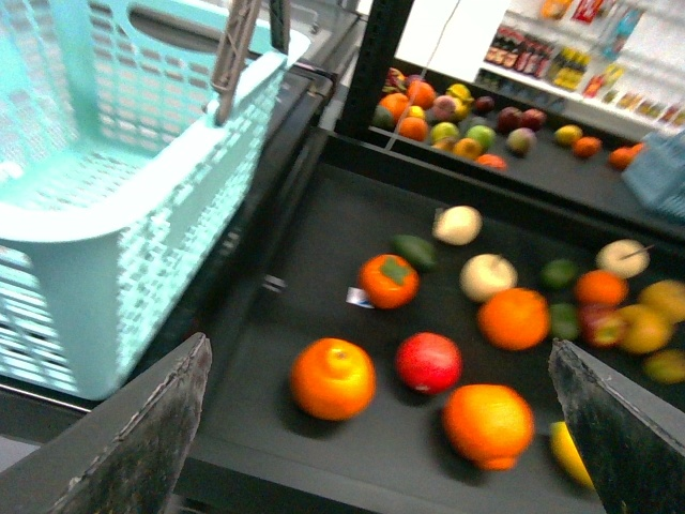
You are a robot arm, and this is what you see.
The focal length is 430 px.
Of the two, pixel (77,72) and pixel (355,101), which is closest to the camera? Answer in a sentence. Pretty sure it's pixel (77,72).
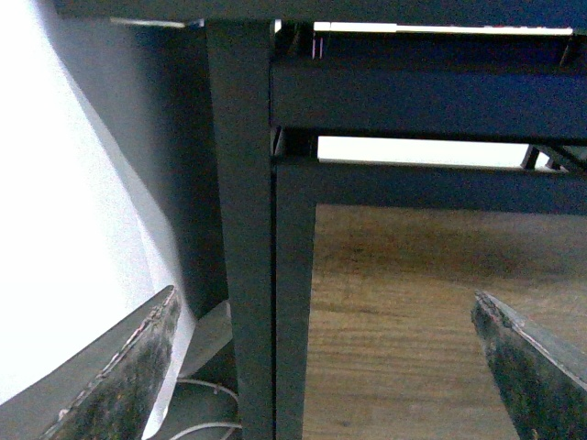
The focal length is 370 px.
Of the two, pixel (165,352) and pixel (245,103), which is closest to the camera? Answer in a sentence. Pretty sure it's pixel (165,352).
